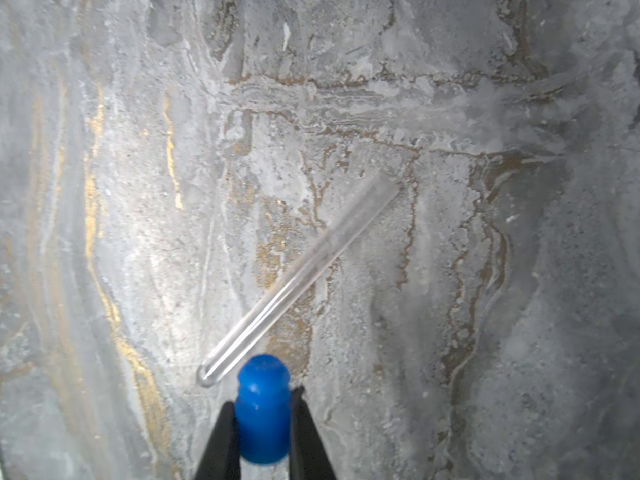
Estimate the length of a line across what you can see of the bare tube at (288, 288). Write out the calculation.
Physical size ≈ 15.5 cm
Edge pixels: (200, 384), (390, 179)
Apparent size = √((390 − 200)² + (384 − 179)²) = 280 px
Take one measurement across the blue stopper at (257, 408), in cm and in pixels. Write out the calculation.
Physical size ≈ 1.4 cm
Edge pixels: (234, 408), (289, 409)
Apparent size = √((289 − 234)² + (409 − 408)²) = 55 px
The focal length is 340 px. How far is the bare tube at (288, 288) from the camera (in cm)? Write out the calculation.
Depth = focal length × physical size ÷ apparent size = 340 × 15.5 ÷ 280 = 18.8 cm
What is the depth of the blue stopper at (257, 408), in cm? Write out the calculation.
Depth = focal length × physical size ÷ apparent size = 340 × 1.4 ÷ 55 = 8.7 cm
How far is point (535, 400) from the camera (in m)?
0.184
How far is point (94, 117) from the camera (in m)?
0.207
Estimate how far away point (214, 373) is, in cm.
20.0
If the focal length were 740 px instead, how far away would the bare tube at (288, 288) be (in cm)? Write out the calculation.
Depth = focal length × physical size ÷ apparent size = 740 × 15.5 ÷ 280 = 41.0 cm
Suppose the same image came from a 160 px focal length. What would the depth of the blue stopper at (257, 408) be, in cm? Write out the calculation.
Depth = focal length × physical size ÷ apparent size = 160 × 1.4 ÷ 55 = 4.1 cm
